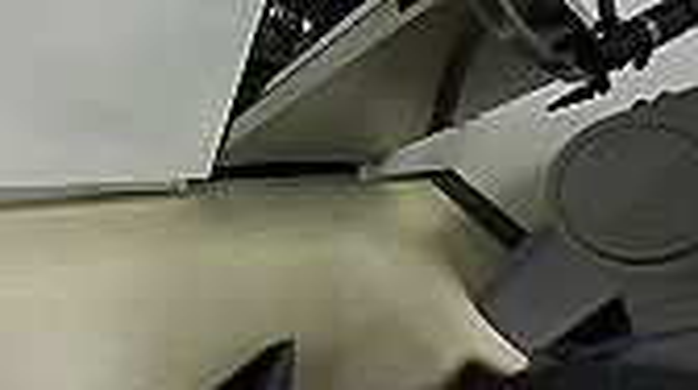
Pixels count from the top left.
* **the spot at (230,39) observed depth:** 68.6 centimeters.
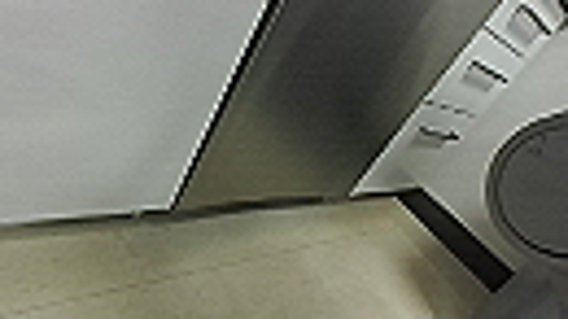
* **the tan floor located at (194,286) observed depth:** 82.8 centimeters.
